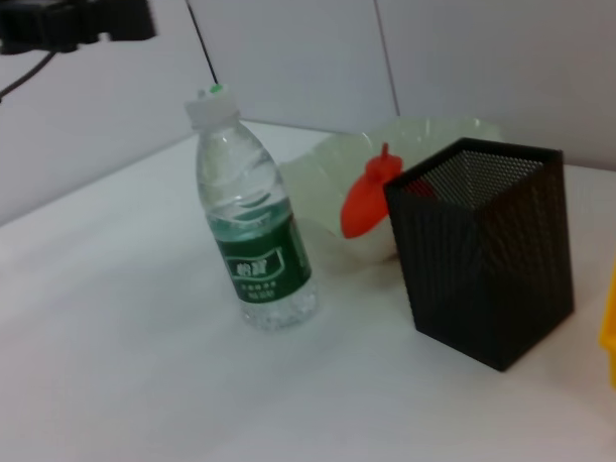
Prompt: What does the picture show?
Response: A clear plastic bottle with a green label stands on a white table beside a black mesh holder, with a red object and a pale bowl-like item behind them.

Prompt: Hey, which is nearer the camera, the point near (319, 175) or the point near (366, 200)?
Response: point near (366, 200)

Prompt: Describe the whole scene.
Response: A white tabletop holds a clear bottle with a green label and a white cap, and a black mesh container to its right. Between and behind them are a red object and a pale, wavy-edged bowl-like item, with light grey panels in the background. A dark blurry shape shows at the top left, and part of something yellow at the right edge.

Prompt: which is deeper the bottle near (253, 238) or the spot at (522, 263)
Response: bottle near (253, 238)

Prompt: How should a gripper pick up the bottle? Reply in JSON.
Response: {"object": "bottle", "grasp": "close around the sides of the body", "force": "gentle, since thin plastic can crush", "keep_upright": true}

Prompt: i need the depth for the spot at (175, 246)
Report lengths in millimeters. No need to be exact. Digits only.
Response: 635

